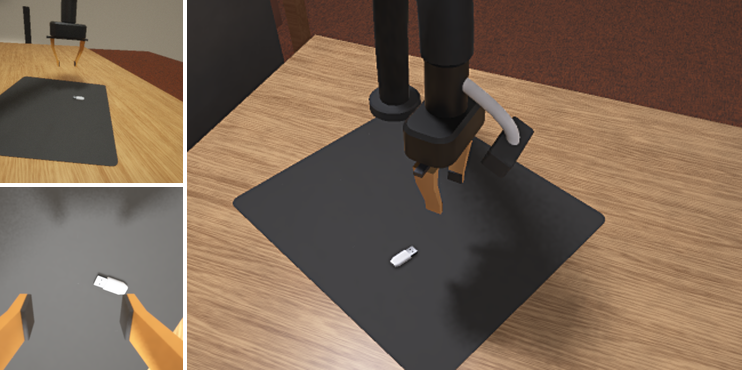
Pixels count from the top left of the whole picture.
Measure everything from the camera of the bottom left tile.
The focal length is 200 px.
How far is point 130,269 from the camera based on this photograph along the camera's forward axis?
8.79 inches

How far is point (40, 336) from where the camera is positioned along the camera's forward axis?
0.850 feet

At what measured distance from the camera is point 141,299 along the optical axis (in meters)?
0.243

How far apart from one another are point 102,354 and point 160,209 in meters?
0.200

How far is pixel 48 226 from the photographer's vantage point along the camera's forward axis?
19.4 centimetres

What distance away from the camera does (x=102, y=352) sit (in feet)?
0.916

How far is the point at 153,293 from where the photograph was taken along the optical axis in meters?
0.240

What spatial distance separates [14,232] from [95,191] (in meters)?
0.090

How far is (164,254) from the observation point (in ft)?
0.713

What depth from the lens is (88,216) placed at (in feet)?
0.633

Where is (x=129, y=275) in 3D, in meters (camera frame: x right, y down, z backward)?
(0.042, -0.004, -0.226)

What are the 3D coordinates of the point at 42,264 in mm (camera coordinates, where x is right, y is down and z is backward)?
(-53, -15, -213)

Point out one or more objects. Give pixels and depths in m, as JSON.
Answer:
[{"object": "plug", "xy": [110, 284], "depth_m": 0.222}]
